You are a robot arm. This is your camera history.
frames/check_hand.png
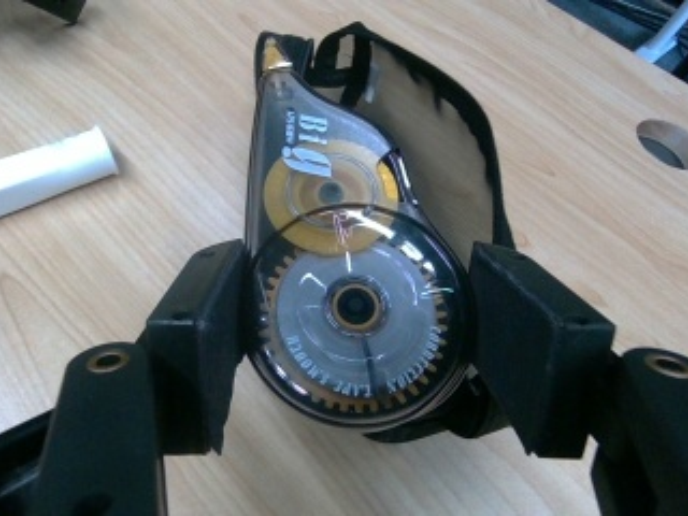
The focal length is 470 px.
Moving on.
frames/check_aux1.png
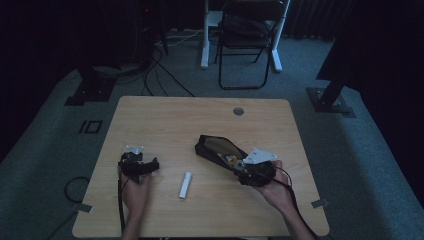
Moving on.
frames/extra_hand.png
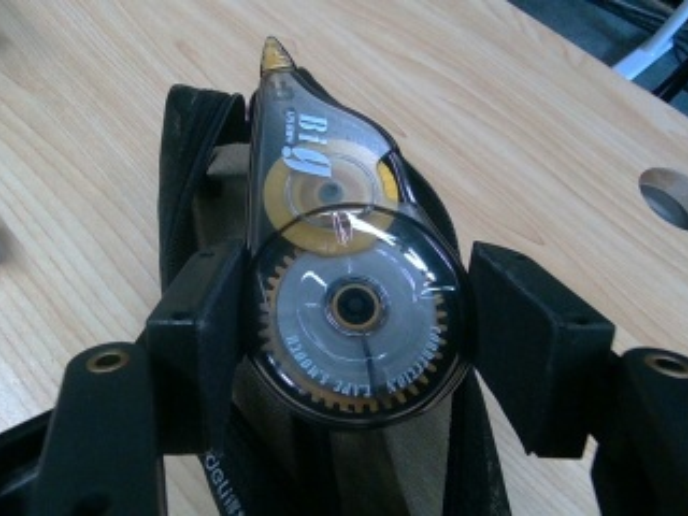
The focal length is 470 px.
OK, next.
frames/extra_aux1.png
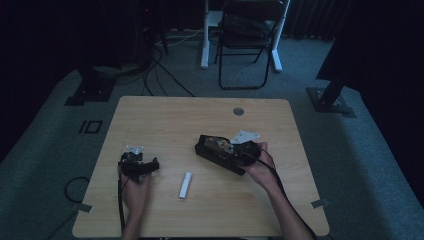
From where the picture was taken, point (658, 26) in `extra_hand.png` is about 162 centimeters away.
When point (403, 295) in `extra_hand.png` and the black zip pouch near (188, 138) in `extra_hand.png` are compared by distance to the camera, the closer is point (403, 295) in `extra_hand.png`.
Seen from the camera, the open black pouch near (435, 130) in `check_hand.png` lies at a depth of 24 centimeters.
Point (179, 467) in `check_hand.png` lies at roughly 18 centimeters from the camera.
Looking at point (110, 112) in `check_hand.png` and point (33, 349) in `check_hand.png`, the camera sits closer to point (33, 349) in `check_hand.png`.
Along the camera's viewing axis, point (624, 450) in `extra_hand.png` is 7 centimeters out.
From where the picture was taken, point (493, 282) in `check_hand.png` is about 9 centimeters away.
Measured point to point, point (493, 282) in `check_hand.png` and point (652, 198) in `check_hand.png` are 29 centimeters apart.
